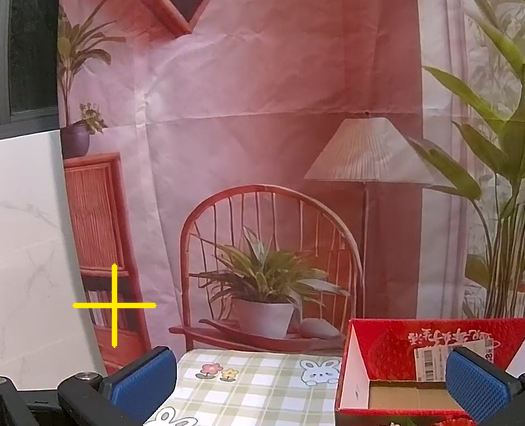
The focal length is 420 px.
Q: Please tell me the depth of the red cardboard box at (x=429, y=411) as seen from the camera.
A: 382 millimeters
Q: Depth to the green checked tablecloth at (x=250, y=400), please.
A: 634 millimeters
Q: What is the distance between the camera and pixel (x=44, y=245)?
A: 1119 millimeters
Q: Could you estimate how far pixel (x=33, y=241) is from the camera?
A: 1095 millimeters
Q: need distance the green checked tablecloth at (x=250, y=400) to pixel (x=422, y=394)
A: 277 millimeters
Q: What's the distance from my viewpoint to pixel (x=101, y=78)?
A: 866 millimeters
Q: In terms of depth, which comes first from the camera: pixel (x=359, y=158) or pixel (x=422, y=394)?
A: pixel (x=422, y=394)
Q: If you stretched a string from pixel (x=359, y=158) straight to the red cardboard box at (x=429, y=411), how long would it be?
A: 476 millimeters
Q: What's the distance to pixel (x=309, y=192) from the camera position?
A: 789 millimeters
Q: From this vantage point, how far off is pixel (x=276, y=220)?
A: 824 millimeters
